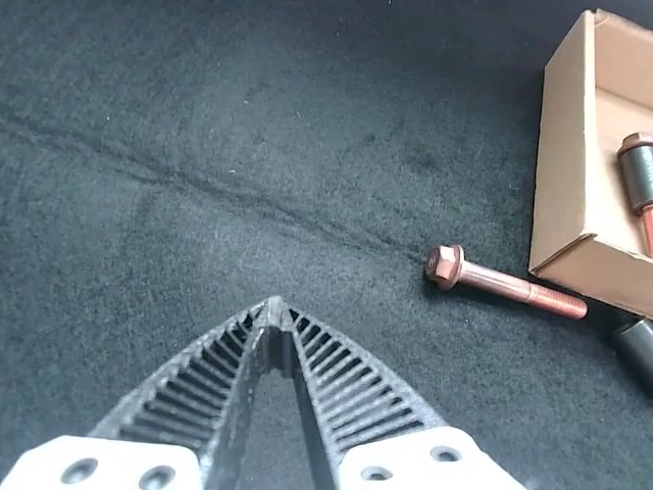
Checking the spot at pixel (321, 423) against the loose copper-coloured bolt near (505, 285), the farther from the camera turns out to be the loose copper-coloured bolt near (505, 285).
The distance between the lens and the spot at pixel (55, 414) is 15.0 cm.
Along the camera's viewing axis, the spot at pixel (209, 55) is 22.8 cm out.
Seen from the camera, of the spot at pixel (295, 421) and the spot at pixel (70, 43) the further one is the spot at pixel (70, 43).
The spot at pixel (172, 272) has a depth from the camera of 17.7 cm.
